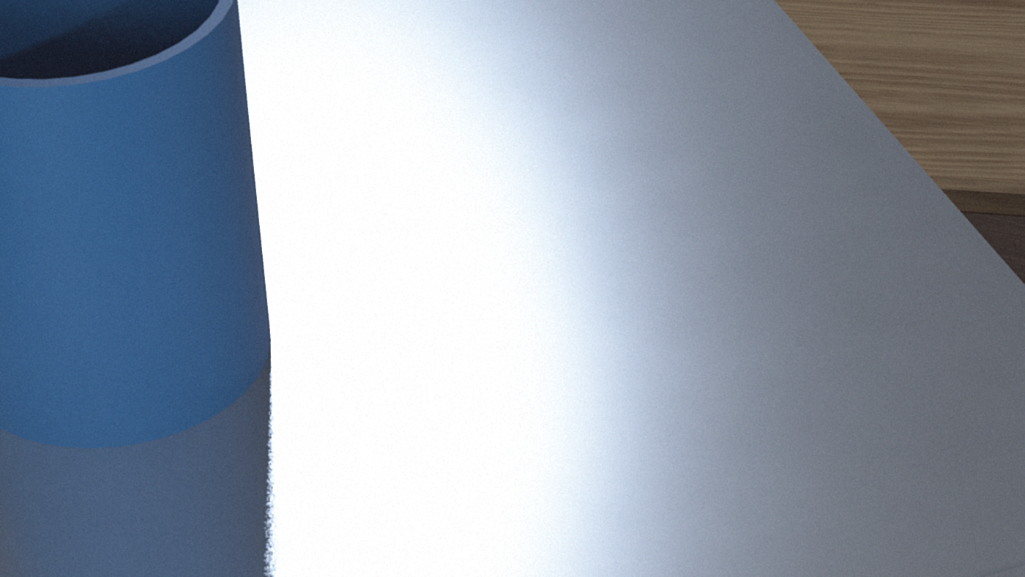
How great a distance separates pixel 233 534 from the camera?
555mm

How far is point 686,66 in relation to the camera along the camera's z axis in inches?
27.73

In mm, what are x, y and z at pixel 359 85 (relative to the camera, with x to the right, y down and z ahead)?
(-42, -55, 700)

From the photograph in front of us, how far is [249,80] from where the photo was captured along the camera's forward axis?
70.4 centimetres

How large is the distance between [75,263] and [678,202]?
0.561 ft

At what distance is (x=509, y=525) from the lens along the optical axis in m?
0.555

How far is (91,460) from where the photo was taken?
576mm

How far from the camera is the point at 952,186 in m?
1.853

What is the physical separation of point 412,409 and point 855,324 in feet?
0.355

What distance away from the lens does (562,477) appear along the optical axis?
0.568 metres

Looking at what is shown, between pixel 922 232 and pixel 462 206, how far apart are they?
11.6 centimetres

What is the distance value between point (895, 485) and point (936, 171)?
1323 millimetres

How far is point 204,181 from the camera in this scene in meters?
0.553

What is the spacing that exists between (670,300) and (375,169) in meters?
0.094

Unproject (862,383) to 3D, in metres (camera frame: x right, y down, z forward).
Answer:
(0.081, 0.022, 0.592)

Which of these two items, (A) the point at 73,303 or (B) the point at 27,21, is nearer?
(A) the point at 73,303

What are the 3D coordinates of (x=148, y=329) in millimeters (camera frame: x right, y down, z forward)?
(-80, 9, 563)

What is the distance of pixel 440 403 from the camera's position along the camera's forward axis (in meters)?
0.589
